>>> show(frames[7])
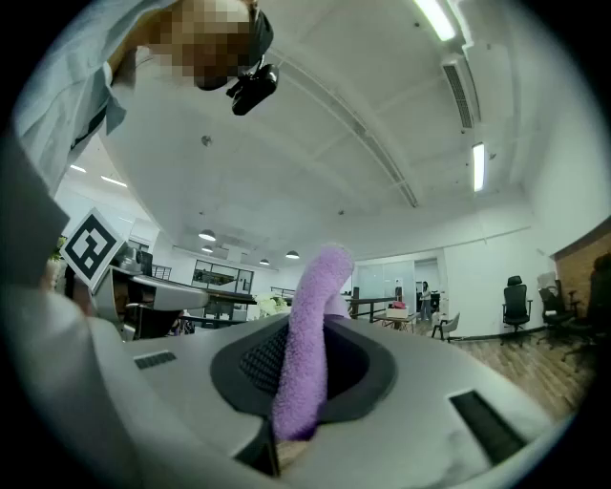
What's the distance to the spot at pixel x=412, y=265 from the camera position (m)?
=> about 4.5 m
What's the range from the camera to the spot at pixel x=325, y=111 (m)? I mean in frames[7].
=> about 1.8 m
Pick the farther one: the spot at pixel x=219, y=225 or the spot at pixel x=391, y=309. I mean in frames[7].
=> the spot at pixel x=219, y=225
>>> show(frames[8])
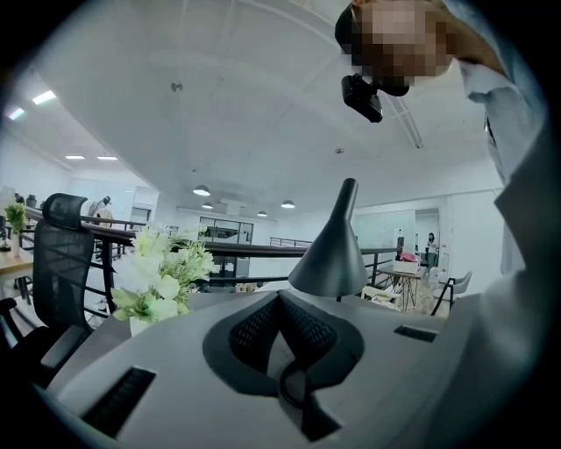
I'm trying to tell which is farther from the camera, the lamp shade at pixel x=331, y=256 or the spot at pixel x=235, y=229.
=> the spot at pixel x=235, y=229
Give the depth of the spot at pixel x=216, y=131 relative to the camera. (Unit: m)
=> about 2.7 m
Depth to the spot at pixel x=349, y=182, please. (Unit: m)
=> about 0.3 m
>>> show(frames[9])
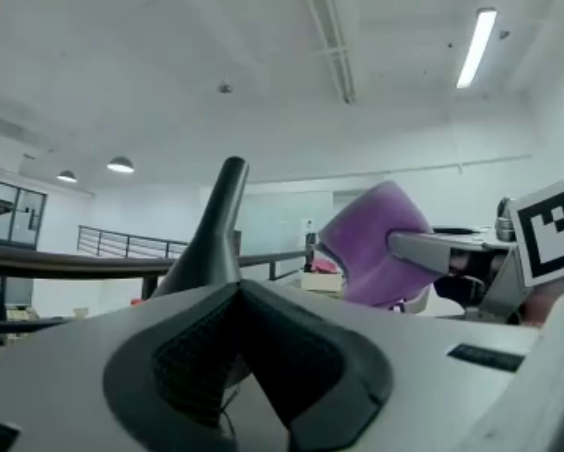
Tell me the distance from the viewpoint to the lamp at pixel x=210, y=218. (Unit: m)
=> about 0.3 m
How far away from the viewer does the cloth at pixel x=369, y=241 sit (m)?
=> about 0.3 m
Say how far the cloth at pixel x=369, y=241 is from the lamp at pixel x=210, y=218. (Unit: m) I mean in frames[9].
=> about 0.2 m
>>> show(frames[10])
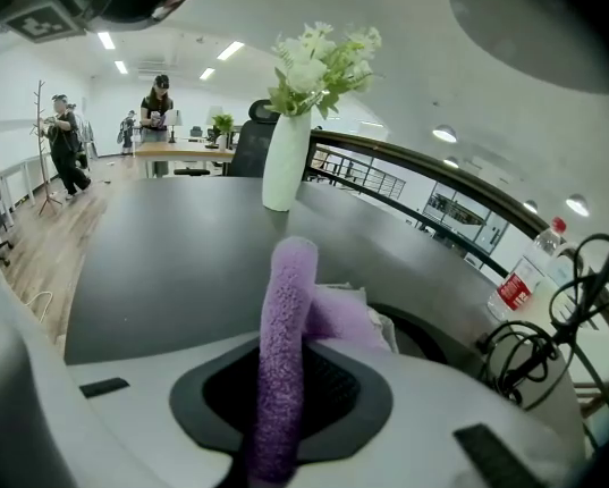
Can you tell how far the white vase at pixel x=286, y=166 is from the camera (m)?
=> about 0.3 m
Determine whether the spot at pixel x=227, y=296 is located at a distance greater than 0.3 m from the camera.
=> no
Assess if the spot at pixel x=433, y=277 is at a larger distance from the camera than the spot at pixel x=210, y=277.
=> yes
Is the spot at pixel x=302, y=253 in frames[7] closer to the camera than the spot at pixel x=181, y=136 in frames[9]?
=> no
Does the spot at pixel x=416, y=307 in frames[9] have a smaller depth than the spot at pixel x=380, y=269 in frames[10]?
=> no
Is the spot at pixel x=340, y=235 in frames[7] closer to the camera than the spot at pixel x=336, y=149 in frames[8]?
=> no
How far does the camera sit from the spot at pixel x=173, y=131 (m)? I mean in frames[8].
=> about 2.3 m
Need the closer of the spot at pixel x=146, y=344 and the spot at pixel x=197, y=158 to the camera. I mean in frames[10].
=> the spot at pixel x=146, y=344
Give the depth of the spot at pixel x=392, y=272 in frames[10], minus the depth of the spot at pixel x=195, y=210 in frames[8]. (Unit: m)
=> -6.5 m
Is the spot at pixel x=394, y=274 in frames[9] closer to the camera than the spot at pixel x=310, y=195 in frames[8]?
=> yes
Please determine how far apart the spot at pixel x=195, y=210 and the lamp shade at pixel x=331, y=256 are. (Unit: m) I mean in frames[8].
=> about 8.2 m
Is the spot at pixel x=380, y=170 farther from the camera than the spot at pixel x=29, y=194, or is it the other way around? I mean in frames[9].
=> the spot at pixel x=29, y=194
